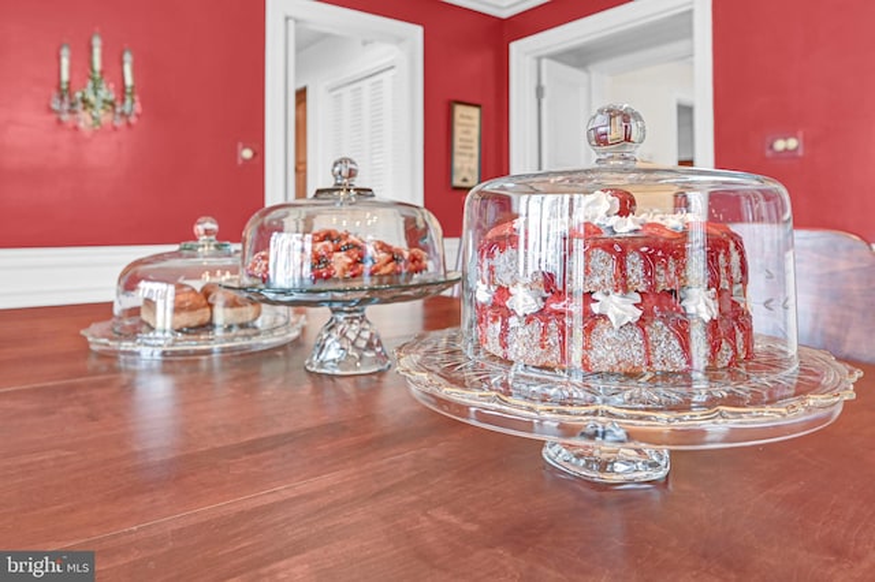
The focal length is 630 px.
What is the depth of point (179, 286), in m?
1.066
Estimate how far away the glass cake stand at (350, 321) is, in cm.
87.2
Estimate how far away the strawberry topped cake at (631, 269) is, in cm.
54.1
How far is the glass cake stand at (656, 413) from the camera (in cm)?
45.3
